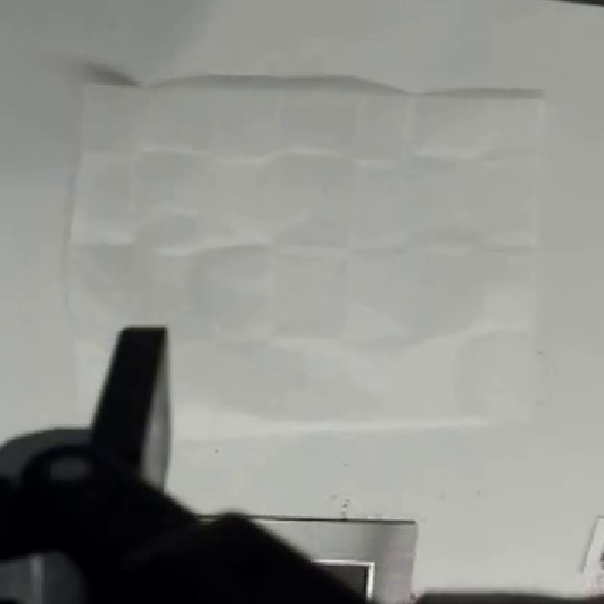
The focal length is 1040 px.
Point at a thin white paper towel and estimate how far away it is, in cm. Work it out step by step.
Pixel: (309, 212)
Edges: (68, 254), (536, 266)
Apparent size = √((536 − 68)² + (266 − 254)²) = 468 px
Actual size ≈ 17.6 cm
Distance from the camera = focal length × actual size ÷ apparent size = 1040 × 17.6 ÷ 468 = 39.1 cm
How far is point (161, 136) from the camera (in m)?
0.369
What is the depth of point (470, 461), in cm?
40.2
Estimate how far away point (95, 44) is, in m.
0.362
